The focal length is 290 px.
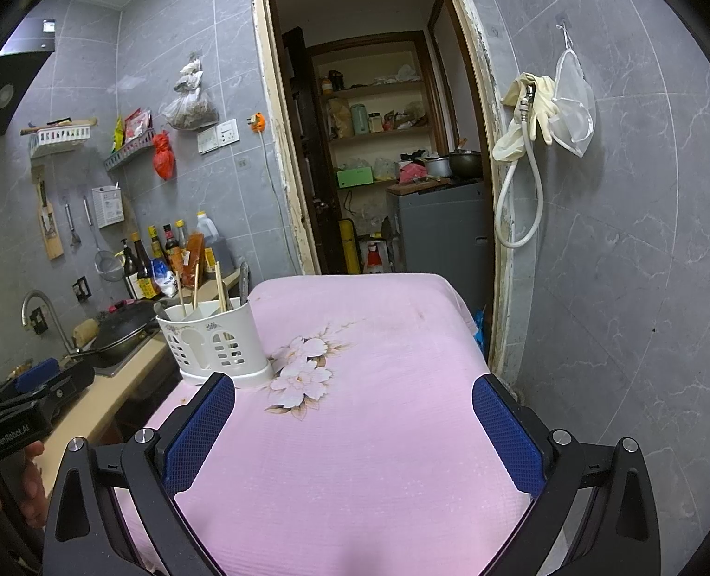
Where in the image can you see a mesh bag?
(573, 109)

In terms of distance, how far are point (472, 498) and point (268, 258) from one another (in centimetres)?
96.1

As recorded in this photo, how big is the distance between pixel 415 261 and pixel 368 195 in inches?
36.53

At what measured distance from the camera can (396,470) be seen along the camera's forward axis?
9.41 inches

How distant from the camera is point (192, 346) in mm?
376

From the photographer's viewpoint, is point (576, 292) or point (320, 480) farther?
point (576, 292)

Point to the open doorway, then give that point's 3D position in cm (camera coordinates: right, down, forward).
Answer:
(380, 145), at (20.2, -110.0, 200.2)

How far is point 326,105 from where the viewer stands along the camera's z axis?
183.2 cm

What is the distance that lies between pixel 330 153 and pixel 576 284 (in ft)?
6.326

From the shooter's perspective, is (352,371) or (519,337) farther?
(519,337)

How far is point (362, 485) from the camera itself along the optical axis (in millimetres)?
229

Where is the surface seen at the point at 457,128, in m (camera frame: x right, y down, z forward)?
(0.704, -1.094, 1.642)

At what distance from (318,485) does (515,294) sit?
0.992 meters

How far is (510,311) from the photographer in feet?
3.278

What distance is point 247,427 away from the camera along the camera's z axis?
0.317 meters

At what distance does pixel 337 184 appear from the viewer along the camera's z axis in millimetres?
1957

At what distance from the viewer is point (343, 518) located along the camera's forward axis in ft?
0.646

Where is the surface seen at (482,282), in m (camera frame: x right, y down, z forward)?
(0.661, -0.031, 1.370)

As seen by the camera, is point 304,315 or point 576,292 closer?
point 304,315
